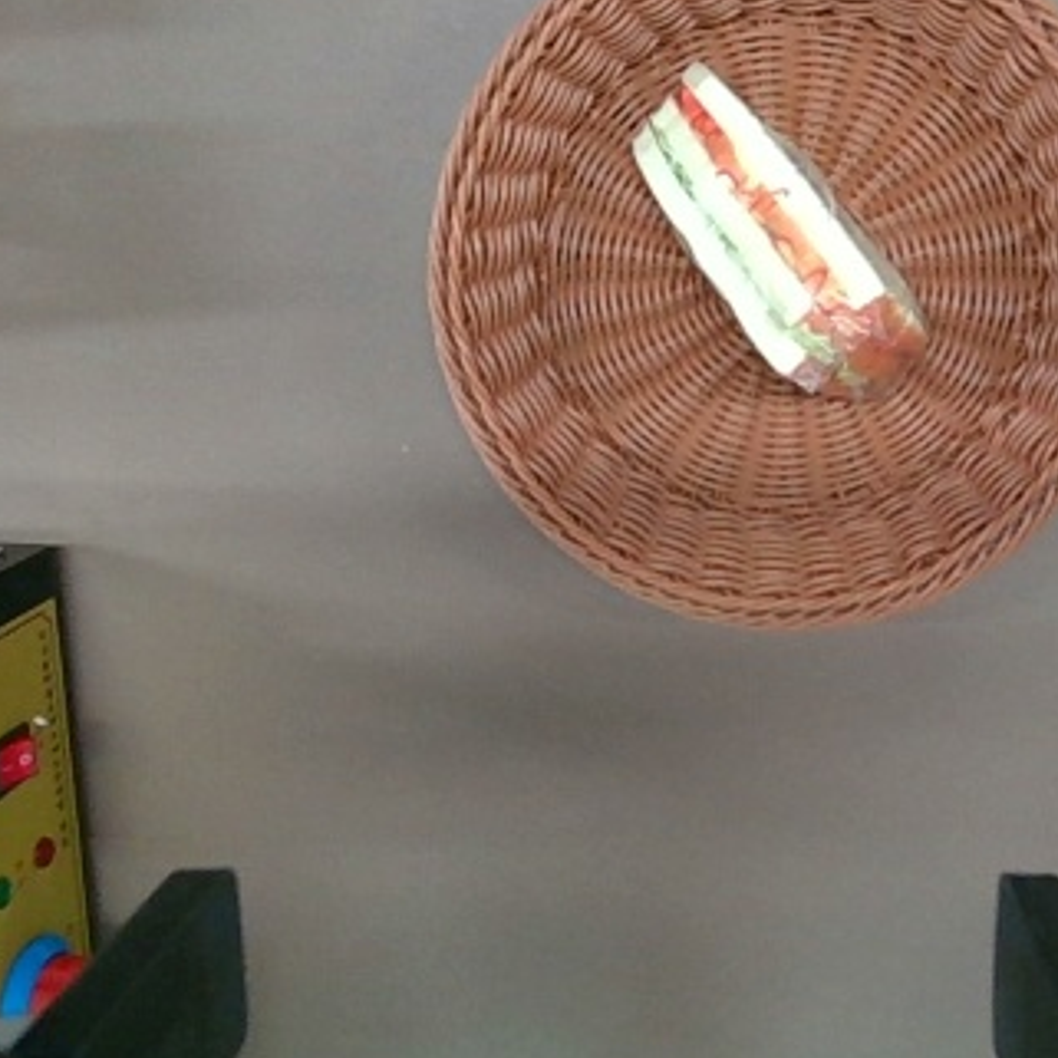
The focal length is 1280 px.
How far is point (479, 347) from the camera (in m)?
0.541
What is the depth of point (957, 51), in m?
0.528
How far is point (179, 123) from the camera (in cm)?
57.0
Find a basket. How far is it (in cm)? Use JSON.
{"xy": [555, 400], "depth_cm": 57.1}
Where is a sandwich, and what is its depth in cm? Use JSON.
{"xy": [779, 229], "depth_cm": 47.0}
